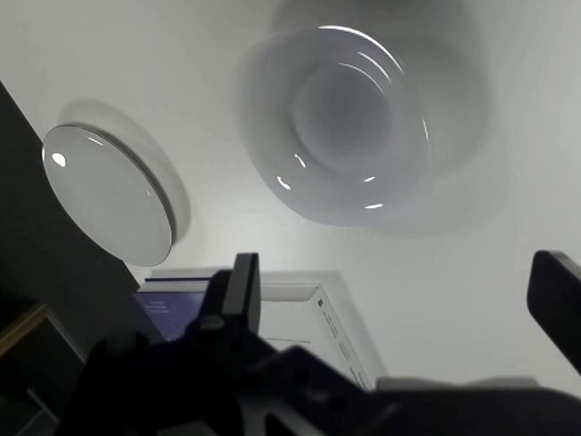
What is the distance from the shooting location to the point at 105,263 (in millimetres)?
2757

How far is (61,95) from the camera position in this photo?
2.381 ft

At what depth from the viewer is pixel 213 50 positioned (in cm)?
54.3

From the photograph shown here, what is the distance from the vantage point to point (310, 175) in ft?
1.845

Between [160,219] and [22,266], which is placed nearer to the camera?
[160,219]

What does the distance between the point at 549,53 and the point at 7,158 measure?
2813 millimetres

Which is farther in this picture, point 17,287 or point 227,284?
point 17,287

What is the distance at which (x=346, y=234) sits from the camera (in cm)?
60.2

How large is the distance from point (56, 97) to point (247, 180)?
0.333 meters

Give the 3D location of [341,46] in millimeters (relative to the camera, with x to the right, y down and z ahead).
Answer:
(46, -157, 451)

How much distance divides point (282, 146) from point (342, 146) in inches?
2.69

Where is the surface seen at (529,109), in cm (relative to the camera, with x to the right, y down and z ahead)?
(20.2, -9.1, 41.4)

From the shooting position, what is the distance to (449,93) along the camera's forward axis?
440 millimetres

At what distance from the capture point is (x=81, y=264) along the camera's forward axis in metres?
2.903

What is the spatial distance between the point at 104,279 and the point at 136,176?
235.3 centimetres

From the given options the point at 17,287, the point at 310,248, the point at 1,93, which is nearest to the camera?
the point at 310,248

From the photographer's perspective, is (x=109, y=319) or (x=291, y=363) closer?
(x=291, y=363)

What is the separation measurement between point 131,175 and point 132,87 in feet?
0.470

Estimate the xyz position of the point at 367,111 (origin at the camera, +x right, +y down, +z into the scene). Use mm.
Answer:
(77, -106, 487)

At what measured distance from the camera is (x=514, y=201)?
1.535 ft

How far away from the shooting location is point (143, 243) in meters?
0.805

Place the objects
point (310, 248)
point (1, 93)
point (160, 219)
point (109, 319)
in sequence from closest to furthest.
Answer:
1. point (310, 248)
2. point (160, 219)
3. point (1, 93)
4. point (109, 319)

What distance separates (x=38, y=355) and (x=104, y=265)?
1.906 meters
